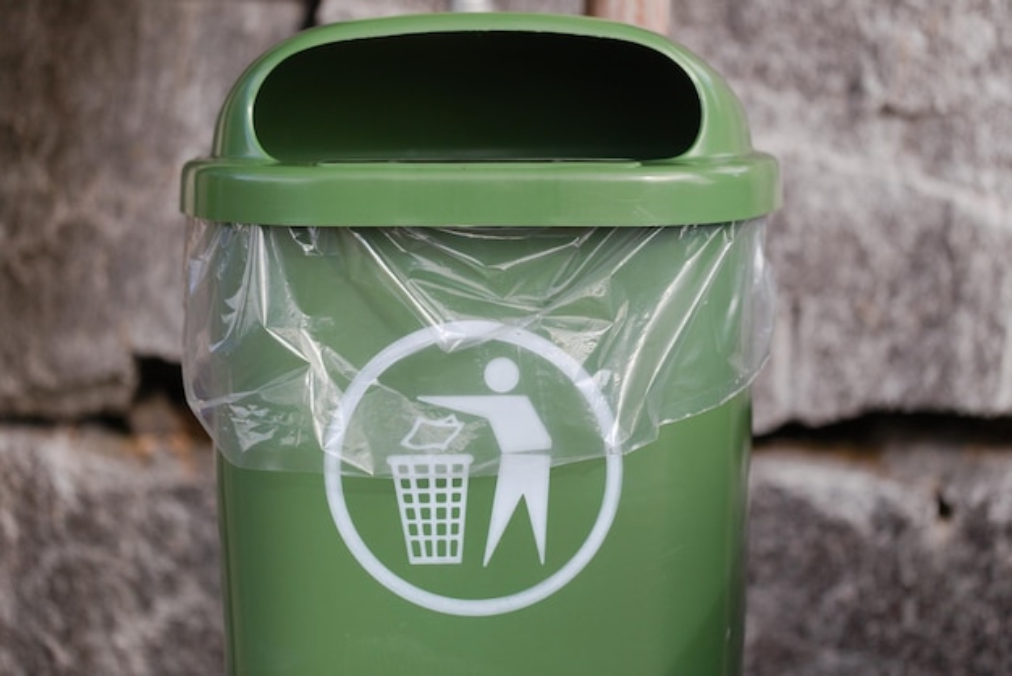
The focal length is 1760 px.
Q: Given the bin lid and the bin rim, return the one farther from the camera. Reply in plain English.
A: The bin lid lies farther out.
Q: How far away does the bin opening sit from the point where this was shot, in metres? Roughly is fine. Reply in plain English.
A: 1.4 metres, roughly.
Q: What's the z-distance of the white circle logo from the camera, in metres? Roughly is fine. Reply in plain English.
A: It's about 1.2 metres away.
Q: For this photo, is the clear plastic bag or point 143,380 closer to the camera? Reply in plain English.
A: The clear plastic bag is the nearer one.
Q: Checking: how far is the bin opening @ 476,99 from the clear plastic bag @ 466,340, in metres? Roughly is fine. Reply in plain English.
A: 0.3 metres
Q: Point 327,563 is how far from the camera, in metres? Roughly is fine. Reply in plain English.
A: Somewhere near 1.2 metres.
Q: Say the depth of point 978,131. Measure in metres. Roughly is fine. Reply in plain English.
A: It's roughly 1.7 metres from the lens.
